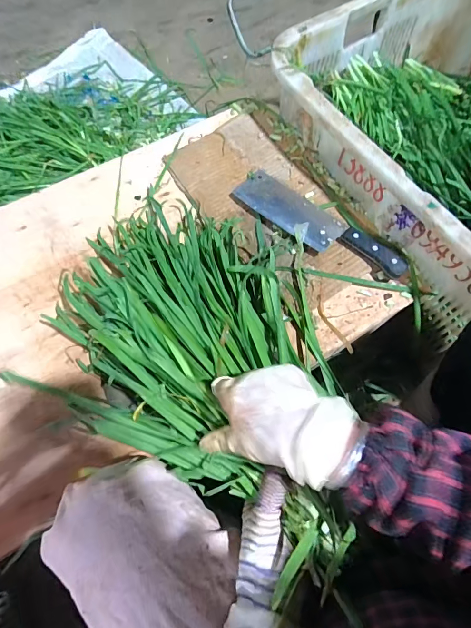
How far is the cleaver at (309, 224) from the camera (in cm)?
54.1
